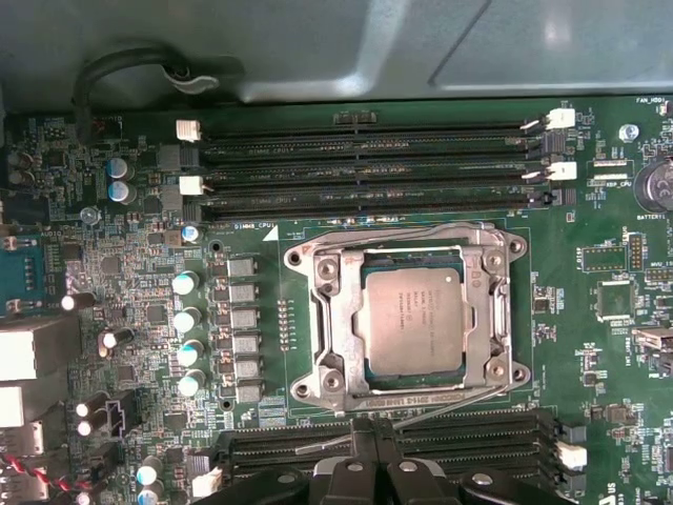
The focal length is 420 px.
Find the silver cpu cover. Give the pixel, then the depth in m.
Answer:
[337,317], 0.168 m

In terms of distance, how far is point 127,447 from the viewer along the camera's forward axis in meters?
0.173

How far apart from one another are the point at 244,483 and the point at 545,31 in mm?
147

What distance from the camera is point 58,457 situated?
0.544 feet

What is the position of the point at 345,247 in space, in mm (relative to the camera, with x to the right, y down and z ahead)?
(3, -4, 171)

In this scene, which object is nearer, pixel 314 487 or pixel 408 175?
pixel 314 487

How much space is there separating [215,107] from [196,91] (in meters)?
0.019

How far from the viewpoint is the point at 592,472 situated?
0.185 meters

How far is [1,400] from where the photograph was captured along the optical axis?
0.466ft

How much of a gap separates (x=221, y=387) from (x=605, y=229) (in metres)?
0.179

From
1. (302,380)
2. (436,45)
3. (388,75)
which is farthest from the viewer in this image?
(302,380)

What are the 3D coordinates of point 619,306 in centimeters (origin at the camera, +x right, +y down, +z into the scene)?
(12.5, 2.2, 18.2)

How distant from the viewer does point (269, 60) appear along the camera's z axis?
5.63 inches

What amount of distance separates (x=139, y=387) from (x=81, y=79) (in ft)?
0.388

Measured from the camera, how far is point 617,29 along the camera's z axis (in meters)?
0.124

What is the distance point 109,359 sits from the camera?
171mm

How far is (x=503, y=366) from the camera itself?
0.173m

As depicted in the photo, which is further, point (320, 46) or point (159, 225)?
point (159, 225)
